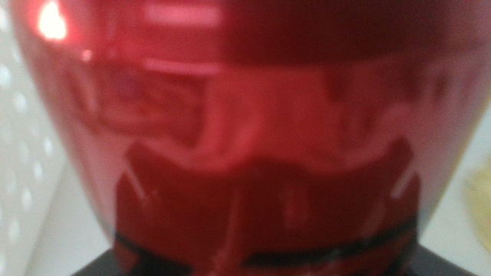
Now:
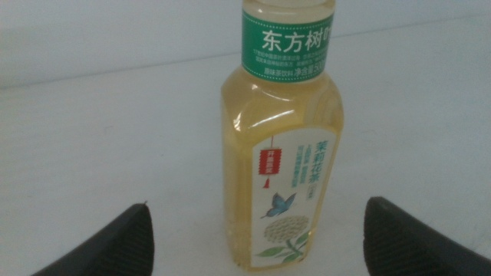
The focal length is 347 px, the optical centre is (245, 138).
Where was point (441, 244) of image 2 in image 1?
on the gripper
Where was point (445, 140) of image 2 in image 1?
out of view
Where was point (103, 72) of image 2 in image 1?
out of view
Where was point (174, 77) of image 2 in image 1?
out of view
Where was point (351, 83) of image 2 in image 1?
out of view
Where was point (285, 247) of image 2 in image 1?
out of view
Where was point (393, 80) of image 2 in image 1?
out of view
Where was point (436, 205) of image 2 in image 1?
out of view
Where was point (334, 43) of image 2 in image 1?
out of view
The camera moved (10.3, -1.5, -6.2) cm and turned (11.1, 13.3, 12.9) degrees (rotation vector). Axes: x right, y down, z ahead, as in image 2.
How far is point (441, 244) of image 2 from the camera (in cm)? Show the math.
Same point in image 1: it moves with the camera, so can't triangulate
Depth by eye ~ 8.5 cm
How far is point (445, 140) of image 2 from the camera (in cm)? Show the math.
Same point in image 1: out of view, so can't triangulate
Depth by eye ~ 35.7 cm
